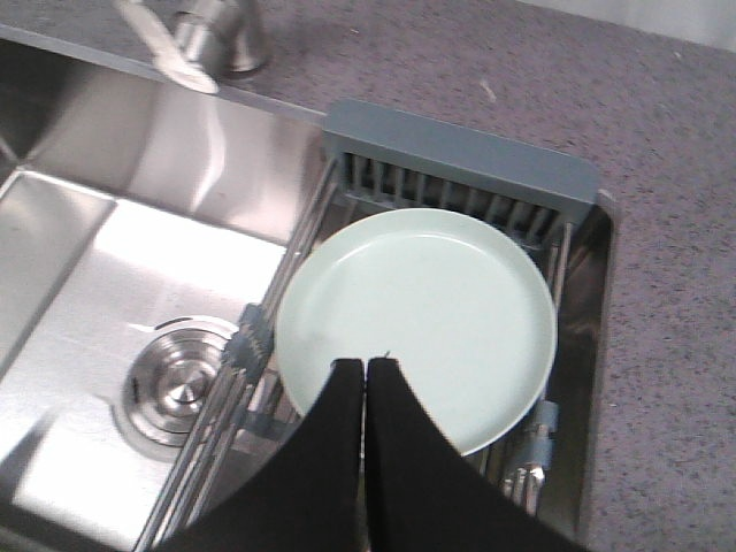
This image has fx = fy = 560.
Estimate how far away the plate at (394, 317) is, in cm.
35.6
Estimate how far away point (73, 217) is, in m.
0.59
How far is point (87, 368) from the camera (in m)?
0.52
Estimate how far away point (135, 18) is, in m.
0.32
